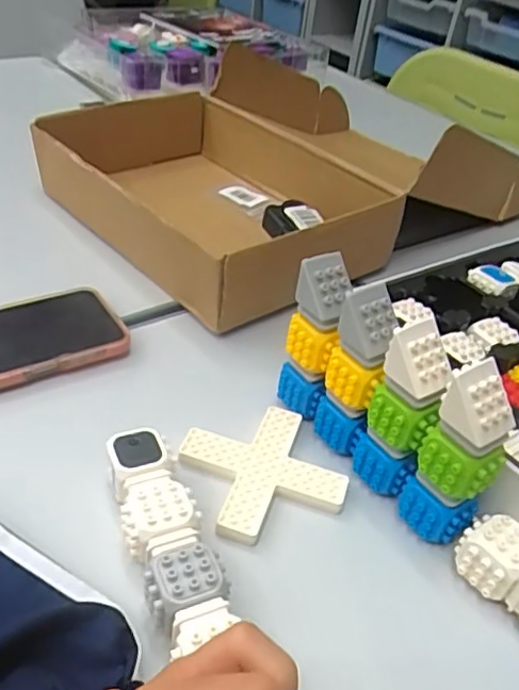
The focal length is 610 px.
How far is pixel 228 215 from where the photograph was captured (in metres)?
0.629

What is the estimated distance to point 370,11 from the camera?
2.124 metres

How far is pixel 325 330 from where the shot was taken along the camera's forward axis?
14.62 inches

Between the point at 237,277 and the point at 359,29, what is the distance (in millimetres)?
2046

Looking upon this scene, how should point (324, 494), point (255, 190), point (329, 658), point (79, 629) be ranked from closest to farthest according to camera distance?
point (79, 629), point (329, 658), point (324, 494), point (255, 190)

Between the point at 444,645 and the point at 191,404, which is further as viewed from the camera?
the point at 191,404

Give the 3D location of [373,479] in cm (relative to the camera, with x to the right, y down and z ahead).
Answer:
(6.8, 8.1, 36.4)

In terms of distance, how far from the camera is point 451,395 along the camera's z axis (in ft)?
0.985

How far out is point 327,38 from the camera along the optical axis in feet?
7.920

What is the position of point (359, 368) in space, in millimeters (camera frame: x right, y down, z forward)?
(57, 14, 349)

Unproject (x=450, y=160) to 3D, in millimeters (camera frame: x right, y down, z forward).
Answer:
(169, -163, 555)

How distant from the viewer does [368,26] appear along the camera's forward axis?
6.979 feet

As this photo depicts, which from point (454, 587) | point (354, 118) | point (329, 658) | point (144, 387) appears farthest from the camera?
point (354, 118)

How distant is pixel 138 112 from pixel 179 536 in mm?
522

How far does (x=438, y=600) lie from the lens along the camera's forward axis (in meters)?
0.317

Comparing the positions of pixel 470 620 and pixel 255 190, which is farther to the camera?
pixel 255 190

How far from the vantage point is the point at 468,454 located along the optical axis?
0.304 m

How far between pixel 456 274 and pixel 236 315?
0.181 m

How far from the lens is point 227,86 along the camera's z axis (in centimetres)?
75.2

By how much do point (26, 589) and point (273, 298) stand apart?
292 millimetres

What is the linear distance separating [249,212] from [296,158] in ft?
0.251

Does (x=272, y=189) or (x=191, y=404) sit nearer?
(x=191, y=404)

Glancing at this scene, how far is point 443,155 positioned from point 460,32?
1.647 metres
